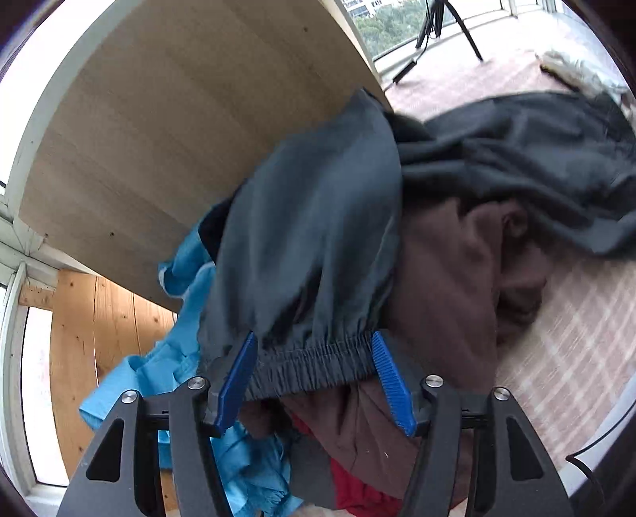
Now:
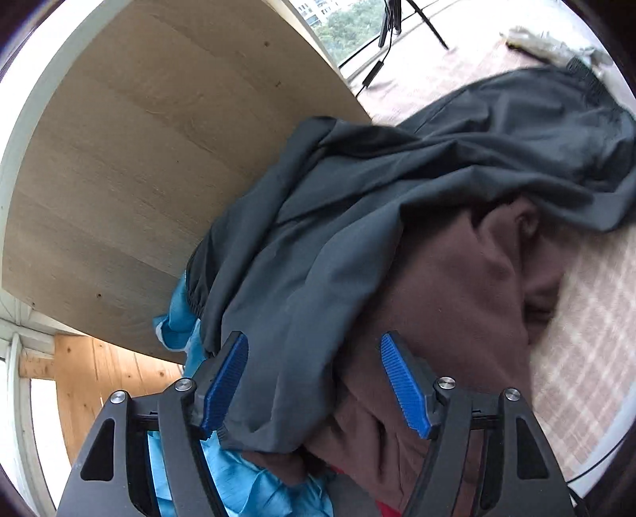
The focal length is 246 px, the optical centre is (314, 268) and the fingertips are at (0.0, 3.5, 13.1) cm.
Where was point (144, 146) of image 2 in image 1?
[175, 104]
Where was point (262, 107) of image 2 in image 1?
[292, 85]
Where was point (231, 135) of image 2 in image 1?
[258, 105]
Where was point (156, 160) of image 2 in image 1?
[185, 118]
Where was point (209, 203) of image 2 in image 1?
[228, 164]
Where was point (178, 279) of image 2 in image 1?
[188, 229]
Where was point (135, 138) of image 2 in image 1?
[168, 95]
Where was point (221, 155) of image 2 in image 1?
[246, 122]
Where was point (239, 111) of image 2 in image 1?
[270, 84]
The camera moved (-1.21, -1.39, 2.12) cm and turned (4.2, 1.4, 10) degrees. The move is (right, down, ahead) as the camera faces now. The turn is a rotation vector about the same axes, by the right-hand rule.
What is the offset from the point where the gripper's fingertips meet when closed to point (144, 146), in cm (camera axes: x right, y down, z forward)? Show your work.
Match in image 1: (175, 104)
Lens distortion: too large to triangulate
Depth ≈ 19.6 cm
Right of the camera ≈ -18.8 cm
Down from the camera ≈ -13.5 cm
Offset = (right, down, depth) − fingertips = (-18.8, -13.5, 19.6) − (0.0, 3.5, 13.1) = (-18.8, -17.0, 6.5) cm
Between the fingers? no
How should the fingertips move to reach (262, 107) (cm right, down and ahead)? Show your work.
Match in image 1: (292, 85)
Lens distortion: too large to triangulate
Depth ≈ 24.3 cm
Right of the camera ≈ -6.2 cm
Down from the camera ≈ -19.3 cm
Offset = (right, down, depth) − fingertips = (-6.2, -19.3, 24.3) − (0.0, 3.5, 13.1) = (-6.2, -22.8, 11.2) cm
Between the fingers? no
